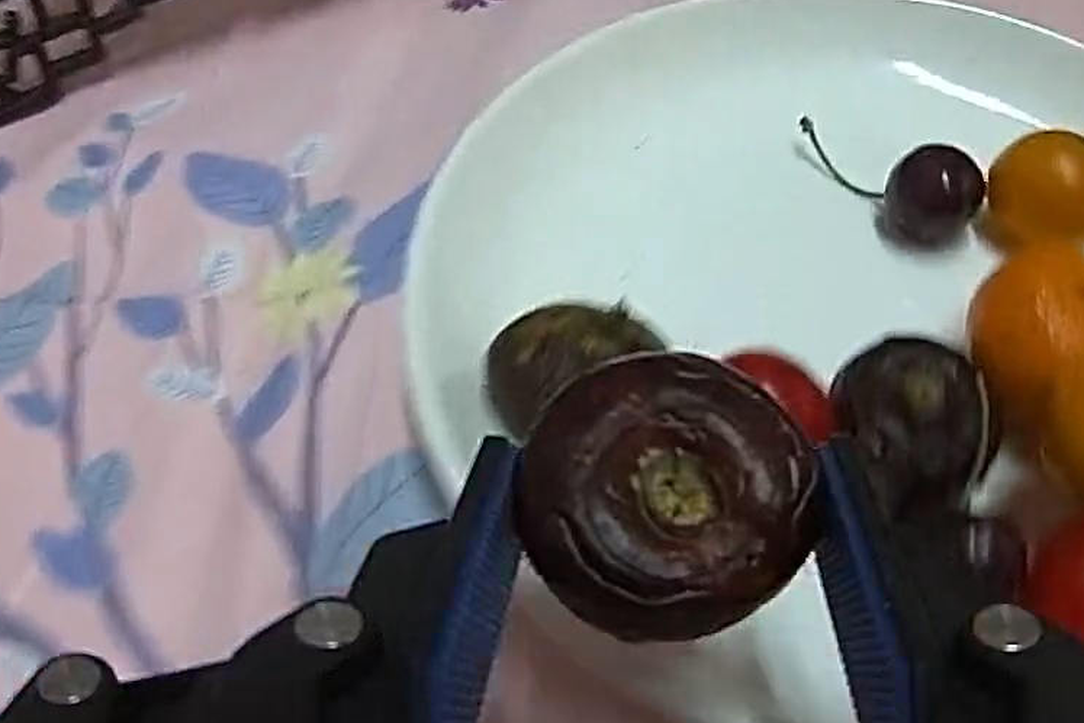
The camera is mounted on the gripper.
measured distance the white oval dish at (643, 170) to the wrinkled dark passion fruit at (666, 485) - 164 millimeters
closer to camera (the wrinkled dark passion fruit at (666, 485) vs the white oval dish) - the wrinkled dark passion fruit
the wrinkled dark passion fruit at (666, 485) measured width - 38 millimeters
